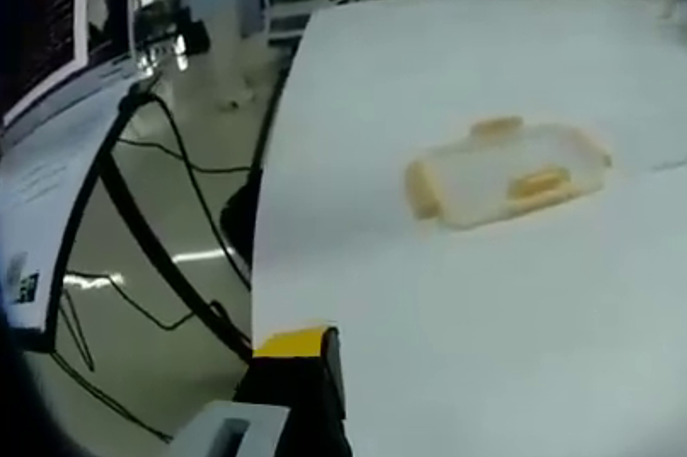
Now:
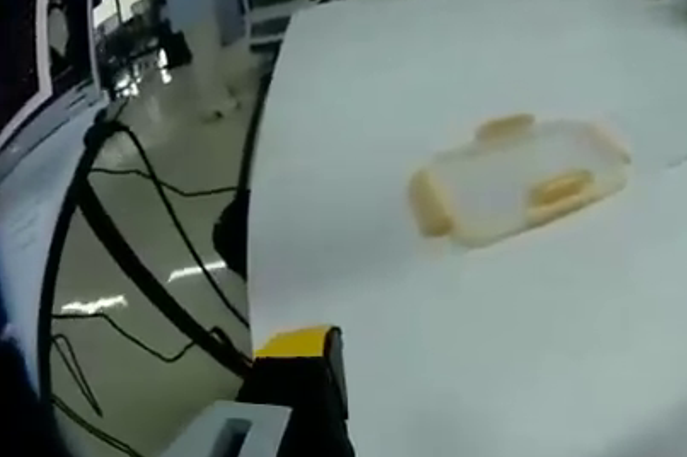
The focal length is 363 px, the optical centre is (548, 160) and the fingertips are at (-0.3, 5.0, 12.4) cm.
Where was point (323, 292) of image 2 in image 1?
[321, 264]
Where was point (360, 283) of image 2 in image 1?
[355, 257]
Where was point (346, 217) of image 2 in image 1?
[348, 199]
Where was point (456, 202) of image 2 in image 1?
[445, 190]
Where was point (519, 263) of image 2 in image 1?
[496, 246]
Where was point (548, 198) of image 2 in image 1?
[527, 191]
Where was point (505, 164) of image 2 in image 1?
[493, 160]
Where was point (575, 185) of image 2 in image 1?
[553, 180]
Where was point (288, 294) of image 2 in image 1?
[290, 263]
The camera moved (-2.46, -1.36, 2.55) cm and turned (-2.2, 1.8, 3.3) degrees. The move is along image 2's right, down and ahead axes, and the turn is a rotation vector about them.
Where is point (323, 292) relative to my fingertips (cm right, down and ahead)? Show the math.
Match in image 1: (321, 264)
Lens distortion: too large to triangulate
Estimated depth ≈ 21.0 cm
Right of the camera ≈ -16.1 cm
Down from the camera ≈ 9.5 cm
Offset = (right, down, depth) - fingertips = (-16.1, 9.5, 21.0) - (-0.3, 5.0, 12.4) = (-15.8, 4.5, 8.6) cm
Between the fingers? no
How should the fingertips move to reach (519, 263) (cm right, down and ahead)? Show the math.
Match in image 1: (496, 246)
Lens distortion: small
With the camera's turn undone = (496, 246) rotated by (2.2, -1.8, -3.3) degrees = (489, 235)
Shift in x = 489 - 519 = -30 px
Pixels from centre = 489 - 548 = -59 px
Depth = (focal length × move right - pixels from centre × move ahead) / shift = (363 × (-2.46) - (-59) × 2.55) / (-30) = (-892.98 - (-150.45)) / (-30) = -742.53 / (-30) = 24.8 cm
Right of the camera ≈ -2.1 cm
Down from the camera ≈ 7.3 cm
Offset = (right, down, depth) - fingertips = (-2.1, 7.3, 24.8) - (-0.3, 5.0, 12.4) = (-1.8, 2.3, 12.4) cm
Between the fingers? no
